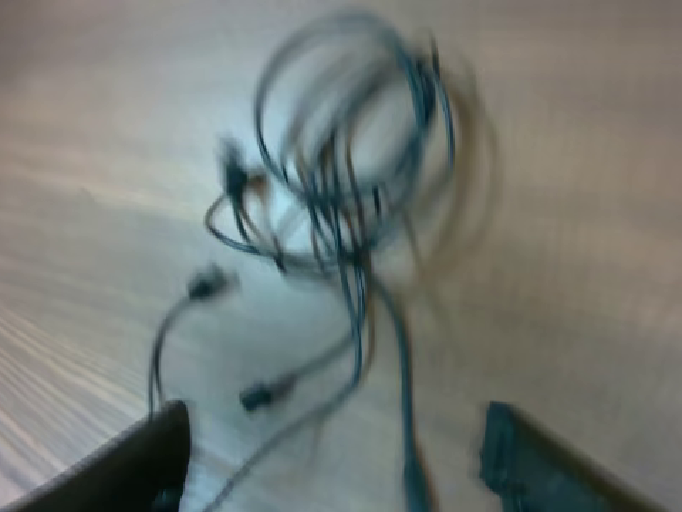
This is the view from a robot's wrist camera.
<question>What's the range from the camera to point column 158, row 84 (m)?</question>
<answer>0.390 meters, roughly.</answer>
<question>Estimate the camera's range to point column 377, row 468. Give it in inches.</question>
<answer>It's 10.0 inches away.</answer>
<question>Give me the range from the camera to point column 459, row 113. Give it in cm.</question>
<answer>Its depth is about 27.1 centimeters.</answer>
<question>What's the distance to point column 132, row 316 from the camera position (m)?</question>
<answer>Roughly 0.354 meters.</answer>
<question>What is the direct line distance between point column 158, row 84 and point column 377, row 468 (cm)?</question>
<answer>It's about 34.4 centimeters.</answer>
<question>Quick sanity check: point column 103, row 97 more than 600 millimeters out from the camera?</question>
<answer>no</answer>
